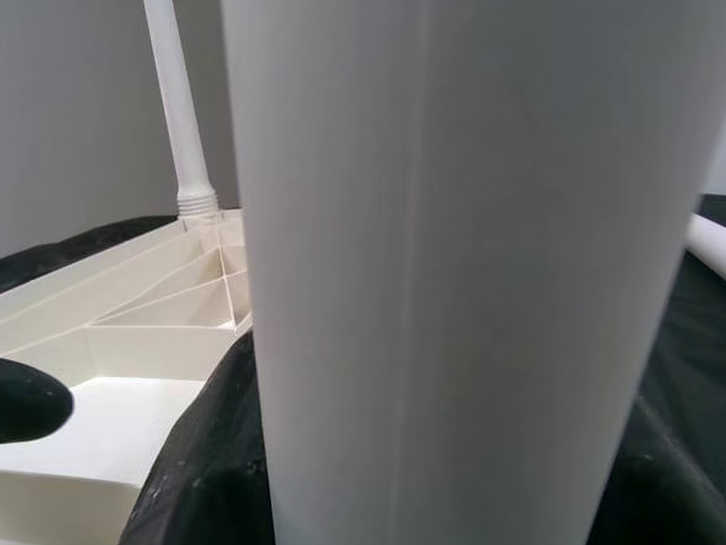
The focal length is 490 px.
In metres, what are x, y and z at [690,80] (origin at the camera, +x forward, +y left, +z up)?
(0.044, -0.029, 0.017)

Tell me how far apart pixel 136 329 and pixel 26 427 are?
0.17 metres

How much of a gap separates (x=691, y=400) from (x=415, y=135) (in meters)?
0.23

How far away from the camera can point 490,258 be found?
47mm

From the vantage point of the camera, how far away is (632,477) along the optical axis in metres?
0.06

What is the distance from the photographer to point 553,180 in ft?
0.15

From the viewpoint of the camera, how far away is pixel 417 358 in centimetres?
5.2

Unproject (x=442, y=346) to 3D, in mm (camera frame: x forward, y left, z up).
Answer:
(51, -8, -8)

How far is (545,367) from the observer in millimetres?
53

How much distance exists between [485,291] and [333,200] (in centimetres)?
1.7

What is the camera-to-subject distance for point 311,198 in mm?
48

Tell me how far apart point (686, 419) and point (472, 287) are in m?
0.20

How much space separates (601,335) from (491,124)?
27 millimetres

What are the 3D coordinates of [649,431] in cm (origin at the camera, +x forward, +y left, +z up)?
(6.3, -3.7, -2.0)

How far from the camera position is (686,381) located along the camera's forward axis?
0.22 meters

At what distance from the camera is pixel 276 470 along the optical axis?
59 millimetres

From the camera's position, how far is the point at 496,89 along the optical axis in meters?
0.04
